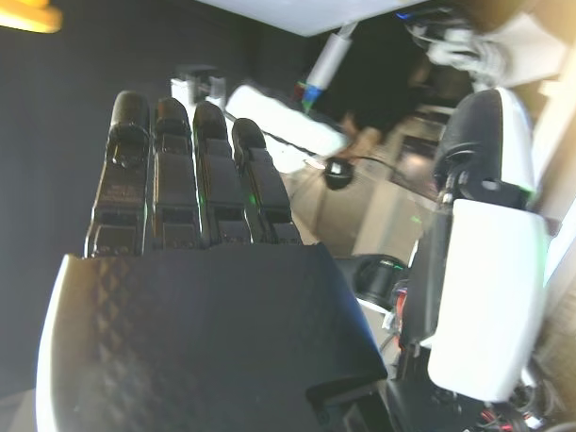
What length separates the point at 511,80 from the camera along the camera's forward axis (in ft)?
3.03

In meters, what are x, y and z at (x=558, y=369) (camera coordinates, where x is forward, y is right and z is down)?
(0.334, 0.329, 0.185)

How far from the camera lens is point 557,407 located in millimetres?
313

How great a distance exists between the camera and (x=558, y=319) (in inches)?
13.94

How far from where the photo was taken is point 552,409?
31.4 cm

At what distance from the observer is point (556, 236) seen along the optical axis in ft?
1.20

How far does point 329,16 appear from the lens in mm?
495

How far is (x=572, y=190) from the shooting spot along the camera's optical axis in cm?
35.6

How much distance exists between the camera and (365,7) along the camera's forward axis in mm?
418

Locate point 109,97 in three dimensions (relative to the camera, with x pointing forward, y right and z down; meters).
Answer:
(0.577, -0.344, -0.229)

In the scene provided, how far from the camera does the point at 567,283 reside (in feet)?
1.15
